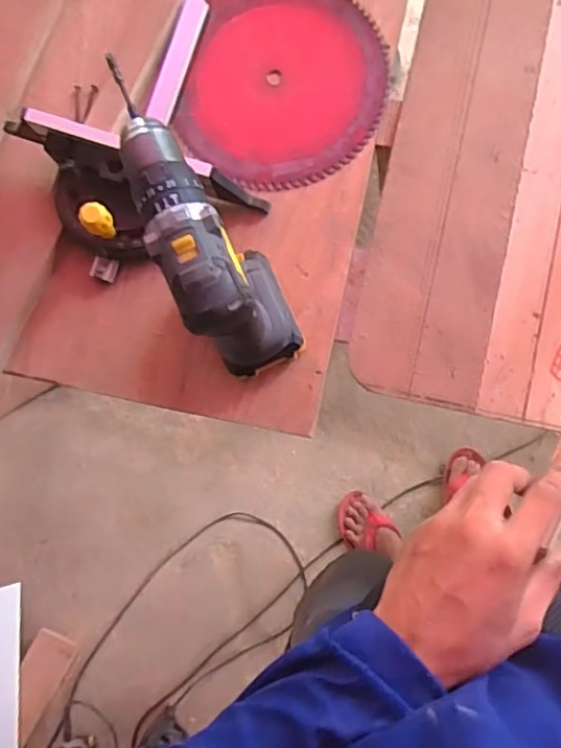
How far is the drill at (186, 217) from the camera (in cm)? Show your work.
Opposite edges: (107, 54), (264, 368)
Actual span ≈ 29.9 cm
Span in the image = √((264 − 107)² + (368 − 54)²) = 351 px
Focal length ≈ 600 px
Distance from the camera = focal length × actual span ÷ span in the image = 600 × 29.9 ÷ 351 = 51.1 cm
